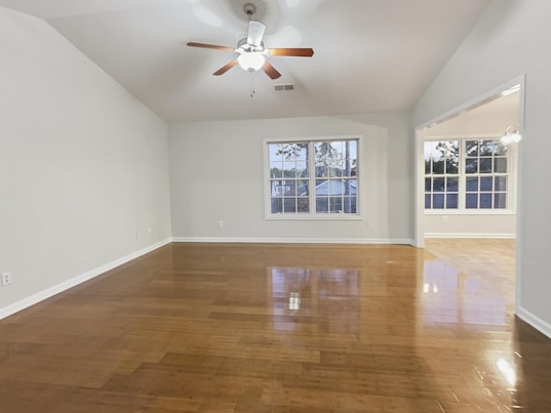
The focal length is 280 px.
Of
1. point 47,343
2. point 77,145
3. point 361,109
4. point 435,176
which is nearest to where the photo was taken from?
point 47,343

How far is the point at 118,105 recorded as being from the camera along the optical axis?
4.25m

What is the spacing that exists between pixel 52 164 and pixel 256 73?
2870 millimetres

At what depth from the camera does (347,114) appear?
5.24 meters

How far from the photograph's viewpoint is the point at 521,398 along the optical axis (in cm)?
168

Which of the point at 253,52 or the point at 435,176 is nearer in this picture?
the point at 253,52

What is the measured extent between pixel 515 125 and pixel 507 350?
4.99 meters

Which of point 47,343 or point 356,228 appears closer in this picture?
point 47,343

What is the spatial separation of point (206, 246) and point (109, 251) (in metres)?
1.74

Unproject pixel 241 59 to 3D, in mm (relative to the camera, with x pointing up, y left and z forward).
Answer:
(1455, 333, 2709)

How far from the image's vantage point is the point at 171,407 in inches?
65.5

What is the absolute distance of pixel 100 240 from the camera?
13.1 ft

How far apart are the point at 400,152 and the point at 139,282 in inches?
188

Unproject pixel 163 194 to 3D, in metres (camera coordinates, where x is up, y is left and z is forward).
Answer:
(0.26, 2.23, 5.62)

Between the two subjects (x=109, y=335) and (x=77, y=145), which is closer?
(x=109, y=335)

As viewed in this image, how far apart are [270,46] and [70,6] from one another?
2112mm

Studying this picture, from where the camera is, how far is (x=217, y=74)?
3135mm

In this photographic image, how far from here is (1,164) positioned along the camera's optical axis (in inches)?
106

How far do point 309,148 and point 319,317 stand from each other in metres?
3.69

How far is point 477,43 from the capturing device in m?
2.96

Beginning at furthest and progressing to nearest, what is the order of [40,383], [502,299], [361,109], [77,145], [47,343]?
[361,109] > [77,145] > [502,299] > [47,343] > [40,383]

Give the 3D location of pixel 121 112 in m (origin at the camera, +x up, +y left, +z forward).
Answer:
(1.49, 2.41, 4.34)

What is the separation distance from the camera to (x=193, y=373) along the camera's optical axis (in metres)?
1.94
